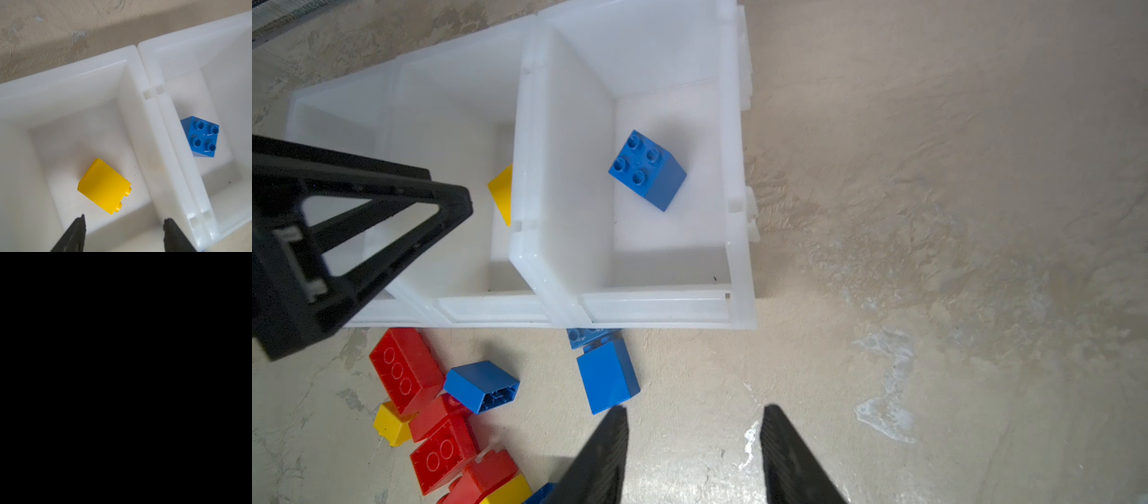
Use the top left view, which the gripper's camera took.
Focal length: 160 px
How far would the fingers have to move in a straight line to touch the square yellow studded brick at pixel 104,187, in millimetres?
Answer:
53 millimetres
